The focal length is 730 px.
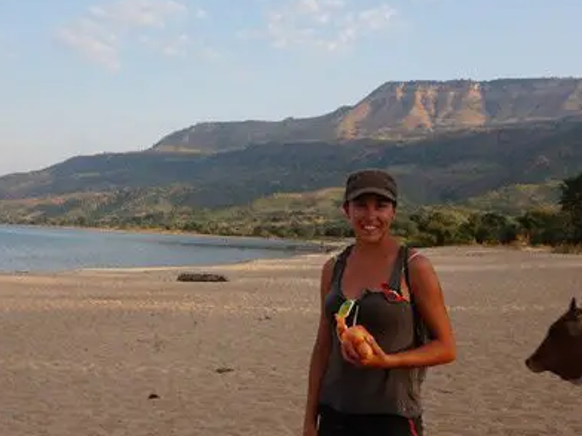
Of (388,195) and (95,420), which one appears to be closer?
(388,195)

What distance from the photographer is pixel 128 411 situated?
8.65 meters

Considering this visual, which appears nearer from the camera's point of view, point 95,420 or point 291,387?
point 95,420

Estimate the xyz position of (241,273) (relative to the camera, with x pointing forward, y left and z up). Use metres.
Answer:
(36.79, 2.53, -2.83)

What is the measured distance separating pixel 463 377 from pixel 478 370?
2.11 ft

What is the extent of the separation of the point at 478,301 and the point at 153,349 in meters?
10.5

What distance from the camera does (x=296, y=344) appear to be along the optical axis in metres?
13.8

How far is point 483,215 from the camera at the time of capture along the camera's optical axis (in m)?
71.1

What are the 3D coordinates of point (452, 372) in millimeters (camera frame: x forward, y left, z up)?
(10896, -2369, -2300)

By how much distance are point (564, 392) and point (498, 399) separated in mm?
1033

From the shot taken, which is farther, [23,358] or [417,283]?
[23,358]

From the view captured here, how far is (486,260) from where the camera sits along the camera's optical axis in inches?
1550

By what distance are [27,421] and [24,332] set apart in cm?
816

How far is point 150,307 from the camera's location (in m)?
20.4

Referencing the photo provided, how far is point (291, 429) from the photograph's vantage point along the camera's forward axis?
7.83 metres

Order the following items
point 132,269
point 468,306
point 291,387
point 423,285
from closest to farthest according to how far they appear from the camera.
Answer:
1. point 423,285
2. point 291,387
3. point 468,306
4. point 132,269

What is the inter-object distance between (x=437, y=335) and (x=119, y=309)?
1817cm

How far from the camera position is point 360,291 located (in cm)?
306

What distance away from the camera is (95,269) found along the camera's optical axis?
44.1 meters

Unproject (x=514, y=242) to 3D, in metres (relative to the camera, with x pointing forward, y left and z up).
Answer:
(57.77, -17.27, -1.96)

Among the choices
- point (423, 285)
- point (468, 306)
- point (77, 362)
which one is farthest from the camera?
point (468, 306)

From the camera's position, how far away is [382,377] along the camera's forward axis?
116 inches

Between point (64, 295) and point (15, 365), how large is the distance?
1401 cm
